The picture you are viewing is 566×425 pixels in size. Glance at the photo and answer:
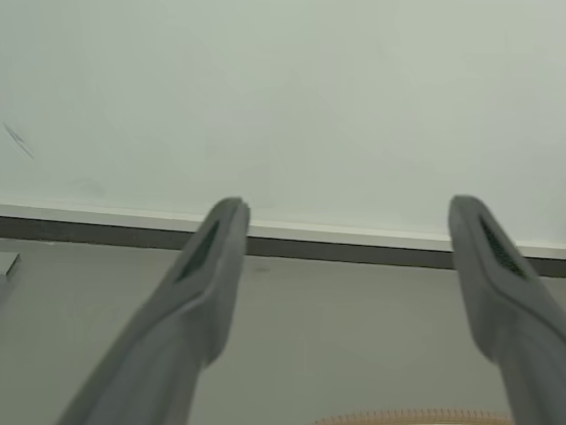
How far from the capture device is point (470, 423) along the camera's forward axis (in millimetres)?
473

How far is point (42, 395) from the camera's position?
62.7cm

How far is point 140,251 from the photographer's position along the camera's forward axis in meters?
0.83

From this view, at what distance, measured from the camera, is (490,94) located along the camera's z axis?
659mm

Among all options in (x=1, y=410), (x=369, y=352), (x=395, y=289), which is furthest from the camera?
(x=395, y=289)

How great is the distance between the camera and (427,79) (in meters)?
0.65

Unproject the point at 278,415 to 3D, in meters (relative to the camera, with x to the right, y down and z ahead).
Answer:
(-0.003, 0.242, 0.625)

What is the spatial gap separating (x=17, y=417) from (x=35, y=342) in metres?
0.10

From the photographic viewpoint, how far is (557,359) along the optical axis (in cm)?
6.7

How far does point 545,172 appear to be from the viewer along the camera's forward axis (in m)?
0.73

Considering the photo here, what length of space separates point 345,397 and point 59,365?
14.03 inches

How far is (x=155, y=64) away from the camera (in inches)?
25.71

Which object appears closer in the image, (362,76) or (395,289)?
(362,76)

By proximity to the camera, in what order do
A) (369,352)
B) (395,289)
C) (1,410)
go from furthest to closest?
1. (395,289)
2. (369,352)
3. (1,410)

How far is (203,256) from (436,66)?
2.030 feet

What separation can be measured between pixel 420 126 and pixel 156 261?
45.1cm

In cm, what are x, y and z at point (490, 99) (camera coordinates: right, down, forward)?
(29.0, -15.7, 66.3)

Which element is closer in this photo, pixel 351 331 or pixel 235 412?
pixel 235 412

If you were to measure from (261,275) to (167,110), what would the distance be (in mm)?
292

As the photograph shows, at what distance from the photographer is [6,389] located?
0.63m

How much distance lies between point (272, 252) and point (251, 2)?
1.293ft

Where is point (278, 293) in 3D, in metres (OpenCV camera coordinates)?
(-0.004, 0.122, 0.782)

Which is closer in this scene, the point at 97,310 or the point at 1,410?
the point at 1,410
